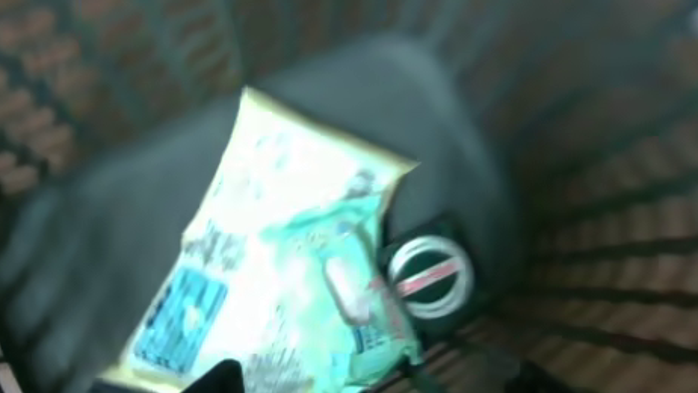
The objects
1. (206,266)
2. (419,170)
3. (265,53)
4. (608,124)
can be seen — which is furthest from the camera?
(419,170)

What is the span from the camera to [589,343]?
231 millimetres

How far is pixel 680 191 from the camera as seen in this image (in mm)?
233

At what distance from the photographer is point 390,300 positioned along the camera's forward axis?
31.5 cm

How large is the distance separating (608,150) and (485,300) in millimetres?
134

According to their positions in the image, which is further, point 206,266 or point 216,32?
point 206,266

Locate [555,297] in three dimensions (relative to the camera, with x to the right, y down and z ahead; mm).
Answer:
(129, 63, 298)

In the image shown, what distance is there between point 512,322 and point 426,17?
225mm

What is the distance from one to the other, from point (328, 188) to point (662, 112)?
19.8cm

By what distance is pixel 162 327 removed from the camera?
0.971 ft

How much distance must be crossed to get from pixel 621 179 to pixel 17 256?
1.266ft

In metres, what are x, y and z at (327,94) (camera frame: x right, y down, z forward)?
(-0.016, -0.077, 0.379)

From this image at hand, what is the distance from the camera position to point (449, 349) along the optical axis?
1.030 ft

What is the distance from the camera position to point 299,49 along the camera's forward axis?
0.352 metres

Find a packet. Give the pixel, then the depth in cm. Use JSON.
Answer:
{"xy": [263, 269], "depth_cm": 31.7}

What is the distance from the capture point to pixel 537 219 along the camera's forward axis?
0.357m

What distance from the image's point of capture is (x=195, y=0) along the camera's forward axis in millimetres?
262
